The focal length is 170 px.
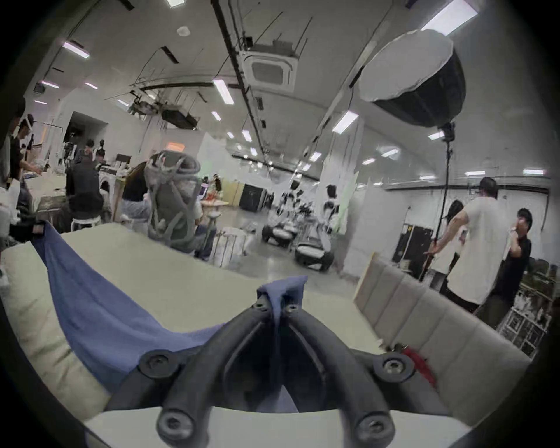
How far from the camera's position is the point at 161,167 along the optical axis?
0.90 meters

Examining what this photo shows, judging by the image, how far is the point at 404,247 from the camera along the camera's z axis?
352.7 centimetres

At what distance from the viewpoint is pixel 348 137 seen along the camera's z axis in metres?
5.26

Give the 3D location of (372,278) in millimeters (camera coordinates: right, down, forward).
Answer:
(575, 333, 894)

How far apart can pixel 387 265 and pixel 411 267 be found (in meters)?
3.25

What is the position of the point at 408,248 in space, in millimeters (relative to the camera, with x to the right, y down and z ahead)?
(3225, 596, 3346)

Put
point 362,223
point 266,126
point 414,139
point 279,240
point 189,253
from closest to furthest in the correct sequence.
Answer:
point 189,253 → point 362,223 → point 279,240 → point 414,139 → point 266,126

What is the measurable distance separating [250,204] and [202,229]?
592.3cm

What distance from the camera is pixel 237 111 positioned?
225.95 inches

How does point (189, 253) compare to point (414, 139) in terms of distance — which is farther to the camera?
point (414, 139)

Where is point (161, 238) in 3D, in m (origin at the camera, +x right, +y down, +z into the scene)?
(-0.913, 0.107, 1.073)

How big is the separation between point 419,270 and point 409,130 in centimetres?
469.1

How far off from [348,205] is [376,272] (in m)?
2.92

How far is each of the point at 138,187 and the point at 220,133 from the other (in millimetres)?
7050

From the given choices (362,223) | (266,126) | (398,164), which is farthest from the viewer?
(266,126)

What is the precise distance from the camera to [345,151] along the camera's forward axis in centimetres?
536.6

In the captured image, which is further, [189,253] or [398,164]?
[398,164]

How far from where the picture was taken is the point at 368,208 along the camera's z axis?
2.73m

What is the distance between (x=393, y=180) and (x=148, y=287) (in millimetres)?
8841

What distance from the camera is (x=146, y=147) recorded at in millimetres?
5088

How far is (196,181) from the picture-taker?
3.340ft

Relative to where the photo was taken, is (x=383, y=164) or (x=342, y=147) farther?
(x=383, y=164)

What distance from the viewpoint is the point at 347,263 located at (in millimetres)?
2888
